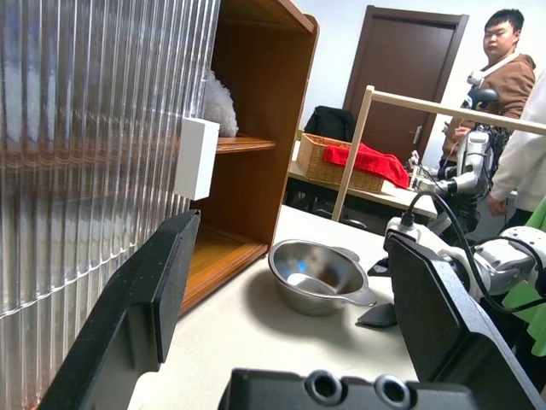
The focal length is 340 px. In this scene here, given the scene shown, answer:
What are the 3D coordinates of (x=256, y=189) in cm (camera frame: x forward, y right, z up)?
(50.2, -2.5, 2.6)

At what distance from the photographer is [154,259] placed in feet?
0.257

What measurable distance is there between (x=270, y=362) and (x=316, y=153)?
891 mm

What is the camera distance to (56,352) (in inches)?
7.98

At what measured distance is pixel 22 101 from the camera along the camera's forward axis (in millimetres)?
150

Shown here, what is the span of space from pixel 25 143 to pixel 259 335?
0.904ft

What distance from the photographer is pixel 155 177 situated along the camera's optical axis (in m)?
0.245

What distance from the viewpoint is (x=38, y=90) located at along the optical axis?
15.4 cm

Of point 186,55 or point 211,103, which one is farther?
point 211,103

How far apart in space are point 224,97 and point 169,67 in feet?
0.544

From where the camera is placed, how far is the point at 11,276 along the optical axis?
0.550 feet

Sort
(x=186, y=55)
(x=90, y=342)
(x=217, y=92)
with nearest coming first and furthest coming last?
(x=90, y=342) < (x=186, y=55) < (x=217, y=92)

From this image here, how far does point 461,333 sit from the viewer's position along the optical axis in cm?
7.0

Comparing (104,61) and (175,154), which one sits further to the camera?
(175,154)

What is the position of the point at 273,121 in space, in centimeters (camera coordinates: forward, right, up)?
(46.2, 0.0, 11.7)

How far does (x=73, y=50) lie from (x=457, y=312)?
0.194m

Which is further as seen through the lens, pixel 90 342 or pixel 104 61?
pixel 104 61

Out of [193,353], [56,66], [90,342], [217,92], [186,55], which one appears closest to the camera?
[90,342]

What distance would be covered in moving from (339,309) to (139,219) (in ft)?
0.907

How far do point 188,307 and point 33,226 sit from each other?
20.8 cm

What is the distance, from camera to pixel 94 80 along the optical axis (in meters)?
0.179

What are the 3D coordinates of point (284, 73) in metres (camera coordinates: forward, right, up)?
(0.441, 0.015, 0.175)

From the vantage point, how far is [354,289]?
16.55 inches
